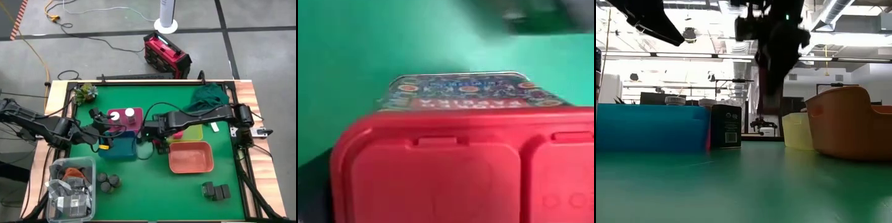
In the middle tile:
distance from point column 570, row 162 to the pink box at column 487, row 193 - 17 mm.
distance from point column 340, row 165 to point column 544, row 214 - 41 mm.
distance from point column 324, row 66 to point column 417, row 192 - 144 mm.
distance from point column 329, row 186 to point column 465, row 138 - 32 mm.
distance from camera to the pink box at column 487, row 193 - 65 mm.
